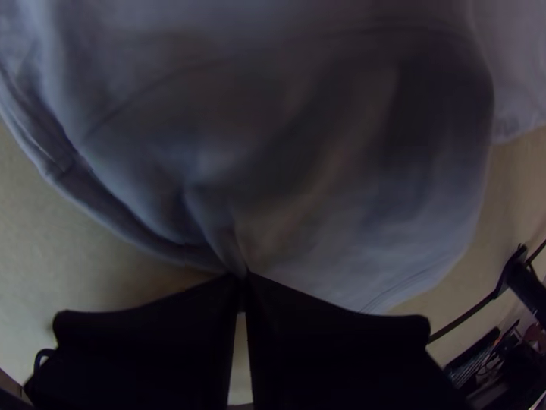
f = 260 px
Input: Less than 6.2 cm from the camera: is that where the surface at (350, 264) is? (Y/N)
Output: N.
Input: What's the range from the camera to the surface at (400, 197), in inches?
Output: 4.4 in from the camera.
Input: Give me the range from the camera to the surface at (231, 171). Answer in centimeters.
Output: Depth: 9.0 cm.
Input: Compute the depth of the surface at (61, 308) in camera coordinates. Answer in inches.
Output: 4.2 in from the camera.
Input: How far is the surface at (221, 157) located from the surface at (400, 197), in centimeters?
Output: Looks like 8.0 cm.
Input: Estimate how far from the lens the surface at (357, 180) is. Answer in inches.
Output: Estimated at 4.1 in.
